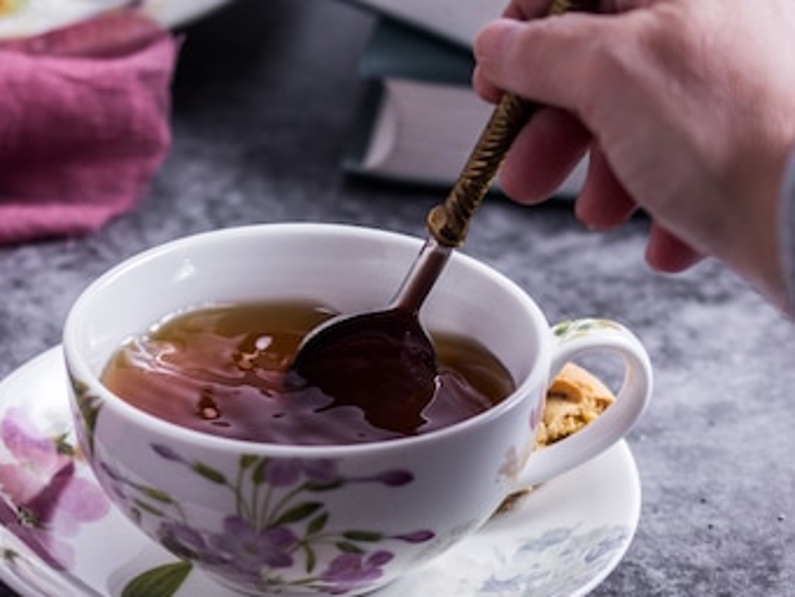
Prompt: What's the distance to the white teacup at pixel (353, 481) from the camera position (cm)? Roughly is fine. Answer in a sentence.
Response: From where the picture was taken, the white teacup at pixel (353, 481) is about 63 centimeters away.

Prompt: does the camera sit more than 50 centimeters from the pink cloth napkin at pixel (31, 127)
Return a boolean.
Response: true

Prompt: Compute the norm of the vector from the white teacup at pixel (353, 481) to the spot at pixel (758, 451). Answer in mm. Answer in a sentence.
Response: The segment joining the white teacup at pixel (353, 481) and the spot at pixel (758, 451) has a length of 151 millimeters.

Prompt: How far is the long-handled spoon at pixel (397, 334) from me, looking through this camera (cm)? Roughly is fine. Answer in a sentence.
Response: The distance from the camera to the long-handled spoon at pixel (397, 334) is 68 centimeters.

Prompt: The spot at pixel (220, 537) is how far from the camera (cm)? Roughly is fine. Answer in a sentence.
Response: The distance from the camera to the spot at pixel (220, 537) is 64 centimeters.

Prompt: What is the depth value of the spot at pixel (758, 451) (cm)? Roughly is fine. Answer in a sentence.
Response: In camera coordinates, the spot at pixel (758, 451) has a depth of 74 centimeters.

